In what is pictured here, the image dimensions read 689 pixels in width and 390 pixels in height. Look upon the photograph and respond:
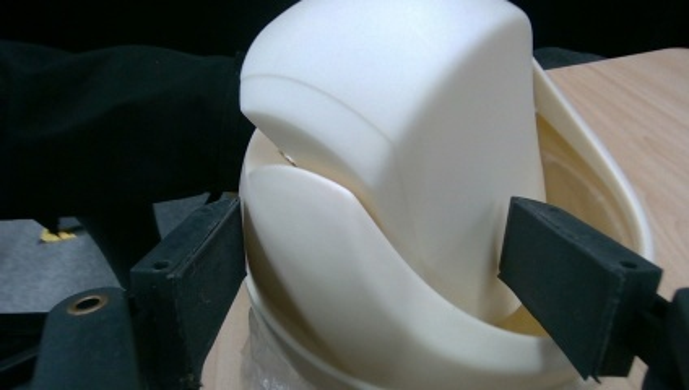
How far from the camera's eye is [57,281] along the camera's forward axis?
1004mm

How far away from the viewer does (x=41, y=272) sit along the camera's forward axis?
103.6 centimetres

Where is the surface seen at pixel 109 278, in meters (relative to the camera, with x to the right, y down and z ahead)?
(-0.662, 0.238, 0.991)

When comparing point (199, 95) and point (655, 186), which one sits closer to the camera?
point (199, 95)

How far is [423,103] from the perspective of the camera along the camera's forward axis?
8.7 cm

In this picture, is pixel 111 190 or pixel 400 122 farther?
pixel 111 190

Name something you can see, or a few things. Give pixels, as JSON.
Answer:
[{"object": "cream bin lid", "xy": [390, 163]}]

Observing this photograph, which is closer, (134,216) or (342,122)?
(342,122)

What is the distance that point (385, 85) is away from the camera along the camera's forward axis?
0.09 meters

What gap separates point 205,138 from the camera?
23.2cm

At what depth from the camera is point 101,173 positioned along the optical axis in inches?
9.26

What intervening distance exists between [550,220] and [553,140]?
0.07 m

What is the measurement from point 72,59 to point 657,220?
43.7cm

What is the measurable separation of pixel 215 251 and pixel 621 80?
53.3 centimetres

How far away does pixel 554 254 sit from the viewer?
7.7 cm

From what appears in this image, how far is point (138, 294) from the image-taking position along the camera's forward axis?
61 millimetres

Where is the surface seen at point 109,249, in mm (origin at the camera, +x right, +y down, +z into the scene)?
(-225, 53, 338)

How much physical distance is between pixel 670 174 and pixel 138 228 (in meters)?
0.48
